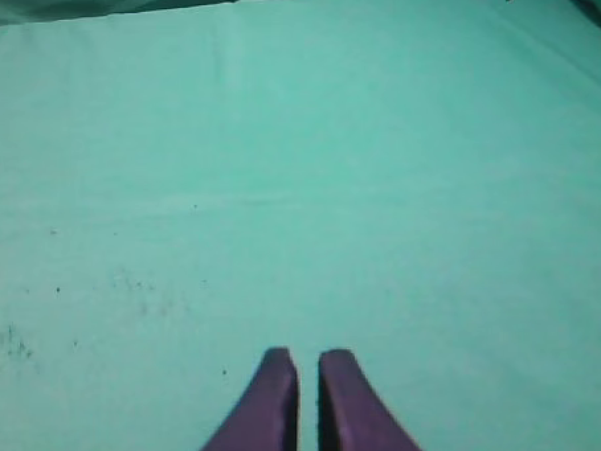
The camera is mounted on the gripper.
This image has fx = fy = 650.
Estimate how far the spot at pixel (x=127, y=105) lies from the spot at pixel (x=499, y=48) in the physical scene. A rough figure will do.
311 millimeters.
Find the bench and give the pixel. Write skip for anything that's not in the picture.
skip
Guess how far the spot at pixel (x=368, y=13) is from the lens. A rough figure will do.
626 millimeters.
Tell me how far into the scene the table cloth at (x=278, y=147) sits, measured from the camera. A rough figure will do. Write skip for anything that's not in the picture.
452 millimeters.
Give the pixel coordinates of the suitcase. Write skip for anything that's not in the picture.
skip
